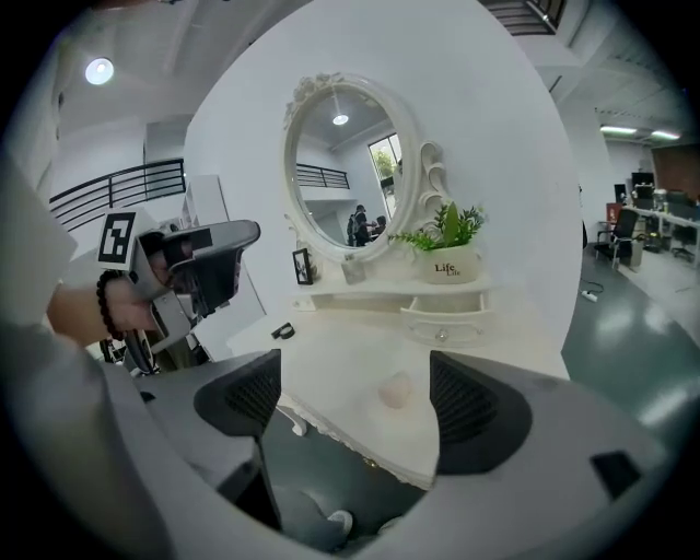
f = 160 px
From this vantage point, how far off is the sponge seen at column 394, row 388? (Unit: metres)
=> ~0.216 m.
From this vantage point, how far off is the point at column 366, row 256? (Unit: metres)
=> ~0.536 m.
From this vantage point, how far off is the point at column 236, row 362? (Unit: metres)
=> ~0.060 m.
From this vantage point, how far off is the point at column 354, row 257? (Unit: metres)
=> ~0.529 m.
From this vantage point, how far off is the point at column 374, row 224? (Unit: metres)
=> ~0.529 m.
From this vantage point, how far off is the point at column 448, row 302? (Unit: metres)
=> ~0.341 m.
